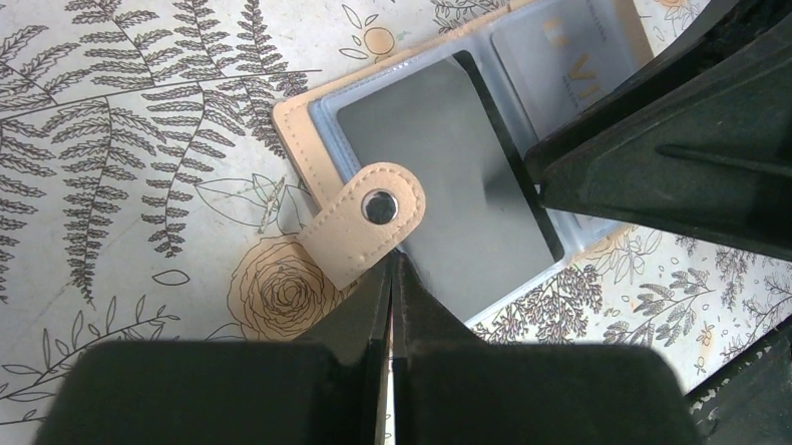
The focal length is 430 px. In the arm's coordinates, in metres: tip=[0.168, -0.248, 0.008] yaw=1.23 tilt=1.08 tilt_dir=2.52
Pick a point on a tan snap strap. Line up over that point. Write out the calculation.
Tan snap strap: pixel (364, 223)
Going straight down, the gripper lands at: (384, 263)
Error right in the image ≈ -0.019 m
Error up in the image ≈ 0.011 m
Image right, in the arm's axes = (cos(yaw), sin(yaw)) = (cos(1.23), sin(1.23)) = (0.334, 0.942)
Image up, in the arm's axes = (-sin(yaw), cos(yaw)) = (-0.942, 0.334)
Move = error right × image right + error up × image up = -0.019 × (0.334, 0.942) + 0.011 × (-0.942, 0.334) = (-0.017, -0.014) m
New position = tip + move = (0.168, -0.248) + (-0.017, -0.014) = (0.151, -0.262) m
Distance to move = √((-0.017)² + (-0.014)²) = 0.022 m
Lined up to begin with (within 0.02 m)? 0.022 ≥ 0.02, so no
